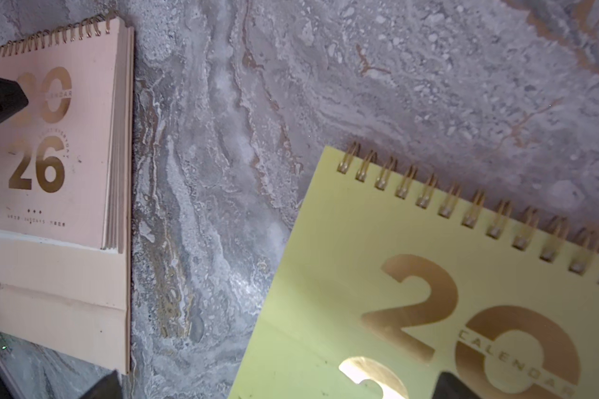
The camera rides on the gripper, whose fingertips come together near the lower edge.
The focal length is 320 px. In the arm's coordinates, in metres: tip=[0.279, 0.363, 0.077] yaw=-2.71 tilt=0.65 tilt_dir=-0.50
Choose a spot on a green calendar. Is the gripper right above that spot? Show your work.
Green calendar: pixel (335, 286)
Spot straight below the gripper: (321, 338)
Gap right in the image ≈ 0.006 m
Gap up in the image ≈ 0.023 m
Image right, in the arm's axes = (cos(yaw), sin(yaw)) = (cos(-2.71), sin(-2.71)) = (-0.908, -0.418)
Image up, in the arm's axes = (-sin(yaw), cos(yaw)) = (0.418, -0.908)
Move = gap right · image right + gap up · image up = 0.006 · (-0.908, -0.418) + 0.023 · (0.418, -0.908) = (0.004, -0.023) m
New position = tip + move = (0.279, 0.363) + (0.004, -0.023) = (0.283, 0.340) m
Length of the move = √(0.004² + (-0.023)²) = 0.023 m
Lined up (within 0.02 m)? 0.023 ≥ 0.02, so no
